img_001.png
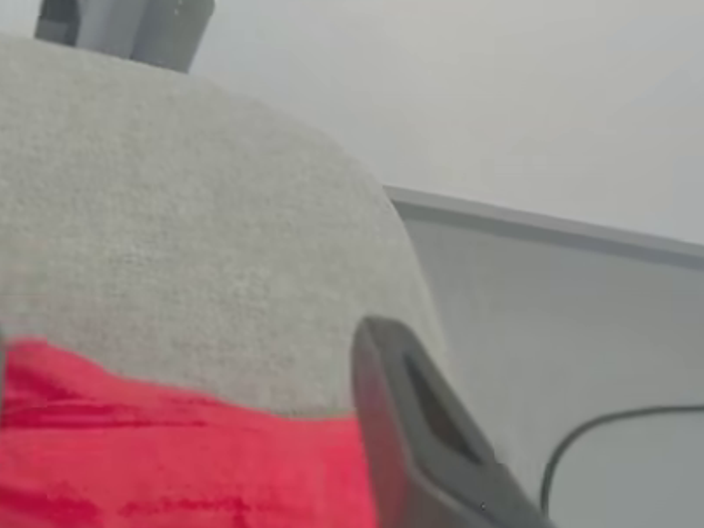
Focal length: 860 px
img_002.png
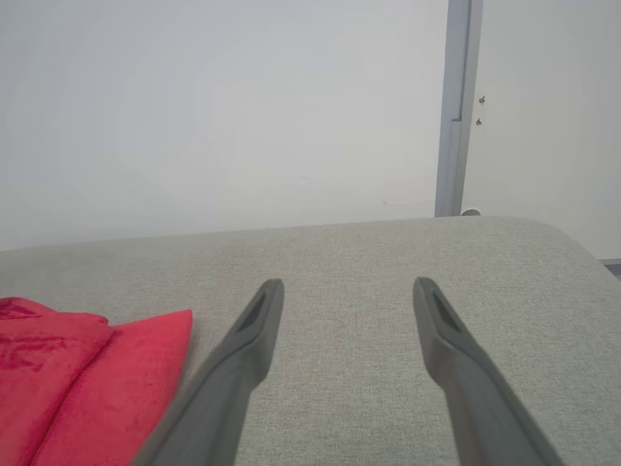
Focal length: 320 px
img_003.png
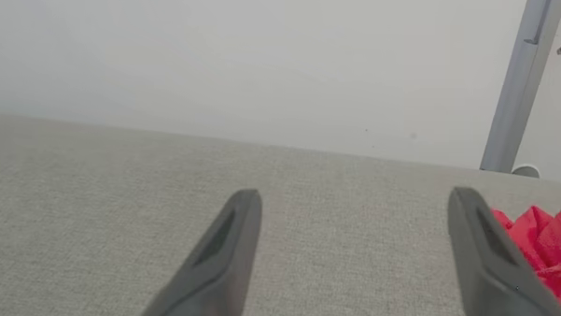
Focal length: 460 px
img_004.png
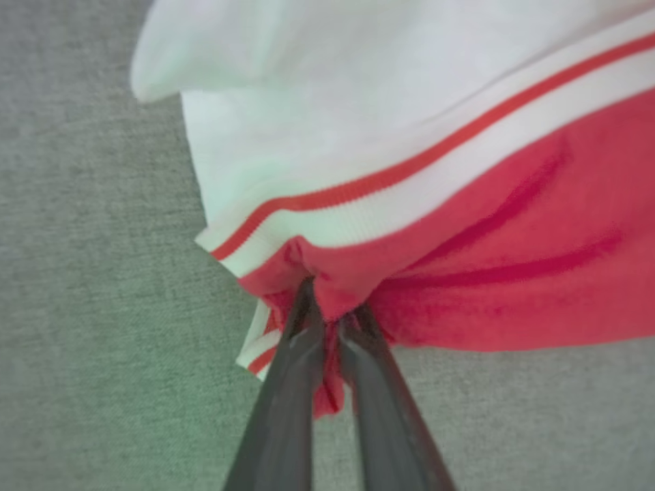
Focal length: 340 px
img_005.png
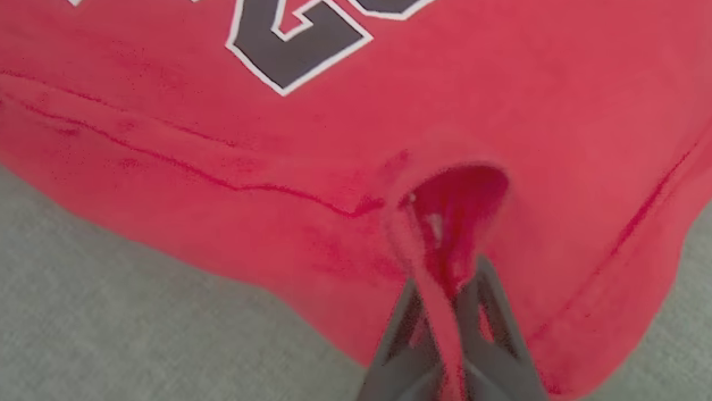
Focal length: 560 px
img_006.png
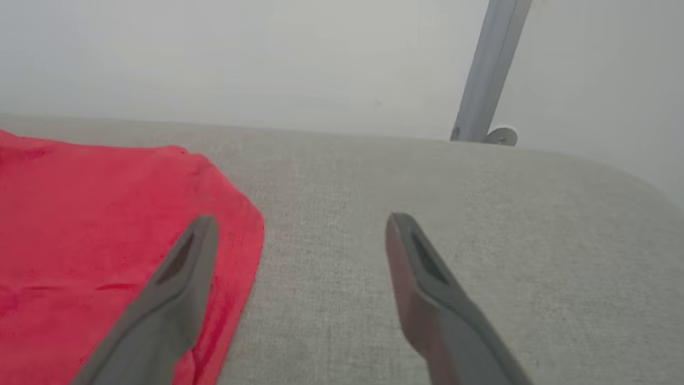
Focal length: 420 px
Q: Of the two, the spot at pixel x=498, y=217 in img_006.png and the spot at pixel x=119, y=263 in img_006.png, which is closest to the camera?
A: spot at pixel x=119, y=263 in img_006.png
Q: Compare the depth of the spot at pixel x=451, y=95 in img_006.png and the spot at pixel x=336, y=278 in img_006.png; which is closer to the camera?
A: spot at pixel x=336, y=278 in img_006.png
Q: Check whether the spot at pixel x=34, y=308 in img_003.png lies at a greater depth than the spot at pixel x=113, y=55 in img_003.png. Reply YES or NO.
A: NO
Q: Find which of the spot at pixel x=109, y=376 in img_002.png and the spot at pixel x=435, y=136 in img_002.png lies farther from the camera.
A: spot at pixel x=435, y=136 in img_002.png
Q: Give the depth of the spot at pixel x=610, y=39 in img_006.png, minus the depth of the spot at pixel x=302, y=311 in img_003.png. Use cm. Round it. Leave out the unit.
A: 31
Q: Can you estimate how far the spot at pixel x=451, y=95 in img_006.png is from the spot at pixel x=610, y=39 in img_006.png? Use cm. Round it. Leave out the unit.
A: 23
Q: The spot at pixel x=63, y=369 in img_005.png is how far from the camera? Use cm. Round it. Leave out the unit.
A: 18
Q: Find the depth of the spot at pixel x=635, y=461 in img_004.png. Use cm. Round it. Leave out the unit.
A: 14
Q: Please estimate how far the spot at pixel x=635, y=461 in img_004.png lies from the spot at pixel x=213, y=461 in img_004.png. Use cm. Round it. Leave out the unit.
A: 18
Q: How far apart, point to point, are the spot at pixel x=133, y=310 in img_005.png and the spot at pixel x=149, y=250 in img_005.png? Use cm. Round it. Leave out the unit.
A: 2
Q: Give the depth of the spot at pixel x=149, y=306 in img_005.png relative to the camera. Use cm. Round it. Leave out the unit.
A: 18
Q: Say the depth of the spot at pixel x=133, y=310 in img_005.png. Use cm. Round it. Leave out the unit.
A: 18
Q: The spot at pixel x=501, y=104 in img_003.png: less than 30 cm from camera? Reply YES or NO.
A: NO
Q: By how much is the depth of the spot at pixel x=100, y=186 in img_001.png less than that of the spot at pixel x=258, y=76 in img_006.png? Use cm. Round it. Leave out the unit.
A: 23
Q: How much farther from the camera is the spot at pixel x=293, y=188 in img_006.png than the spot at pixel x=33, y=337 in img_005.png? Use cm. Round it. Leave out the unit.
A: 13
